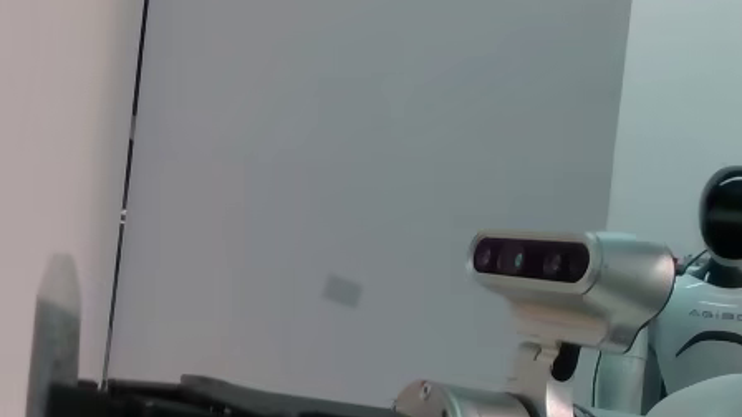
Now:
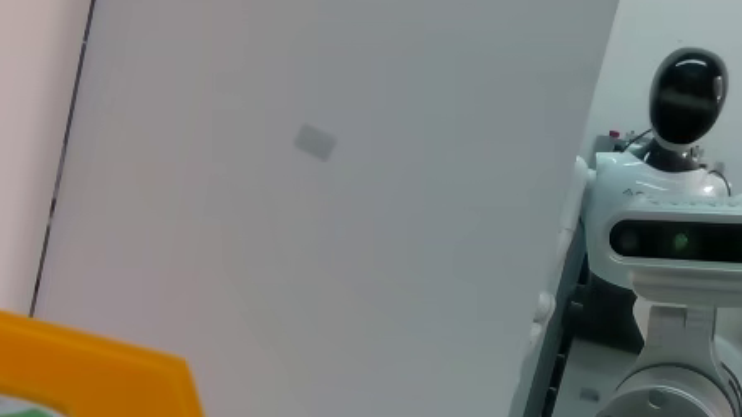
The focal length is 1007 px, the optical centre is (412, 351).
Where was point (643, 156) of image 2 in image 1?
[704, 276]
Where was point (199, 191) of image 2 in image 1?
[238, 354]
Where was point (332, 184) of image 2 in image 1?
[363, 329]
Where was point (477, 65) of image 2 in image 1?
[489, 196]
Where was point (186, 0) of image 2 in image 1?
[209, 180]
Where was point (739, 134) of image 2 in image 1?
out of view
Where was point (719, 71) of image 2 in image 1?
out of view
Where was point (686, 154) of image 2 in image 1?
out of view
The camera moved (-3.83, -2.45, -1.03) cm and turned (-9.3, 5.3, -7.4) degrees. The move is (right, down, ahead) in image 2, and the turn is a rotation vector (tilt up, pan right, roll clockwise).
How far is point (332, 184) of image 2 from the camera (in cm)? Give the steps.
In image 1: (363, 329)
Lens distortion: small
Without the rotation = (363, 329) rotated by (9.3, -5.3, 7.4) degrees = (281, 150)
Shift in x = 281 − 332 = -51 px
Pixels from centre = 281 − 412 = -131 px
Depth = (focal length × move right − pixels from centre × move ahead) / shift = (1007 × (-3.83) − (-131) × (-1.03)) / (-51) = (-3856.81 − 134.93) / (-51) = -3991.74 / (-51) = 78.3 cm
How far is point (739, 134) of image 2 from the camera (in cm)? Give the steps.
In image 1: out of view, so can't triangulate
Depth ≈ 244.3 cm
